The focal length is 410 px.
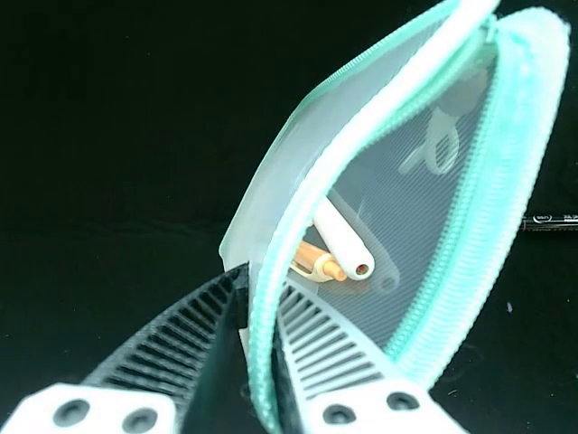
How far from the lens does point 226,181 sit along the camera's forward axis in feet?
0.974

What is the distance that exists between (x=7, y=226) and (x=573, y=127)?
418 mm

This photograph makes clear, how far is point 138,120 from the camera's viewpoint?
31.2cm

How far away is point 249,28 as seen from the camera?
0.298 m

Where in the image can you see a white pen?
(341, 240)

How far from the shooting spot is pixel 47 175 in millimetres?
325

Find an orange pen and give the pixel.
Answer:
[312,260]

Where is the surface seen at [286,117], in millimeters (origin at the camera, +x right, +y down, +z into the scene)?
(-2, -71, 290)

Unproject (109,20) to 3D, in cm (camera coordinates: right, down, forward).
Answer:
(-14.0, -15.3, 31.9)

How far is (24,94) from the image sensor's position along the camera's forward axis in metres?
0.333

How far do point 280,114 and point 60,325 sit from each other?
23.5 centimetres

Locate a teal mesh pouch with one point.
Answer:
(424, 207)

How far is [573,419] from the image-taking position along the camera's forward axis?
0.249 m

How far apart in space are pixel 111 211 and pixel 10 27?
18.3 cm

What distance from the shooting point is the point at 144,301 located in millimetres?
306

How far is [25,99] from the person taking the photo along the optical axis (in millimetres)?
333

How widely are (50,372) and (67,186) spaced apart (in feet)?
0.477
